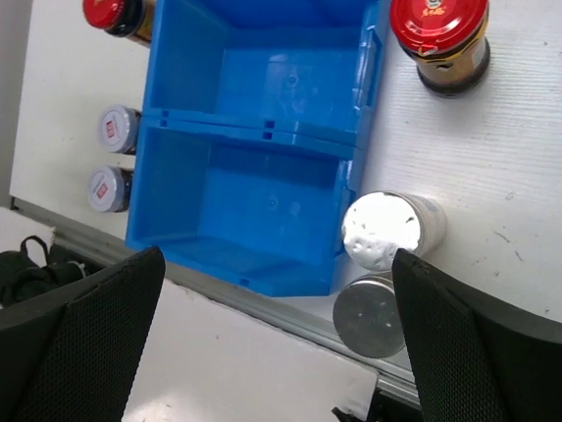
### Fingertips to the blue three-compartment bin at pixel <266, 59>, what's the distance, in centimeters? Roughly is fine.
39

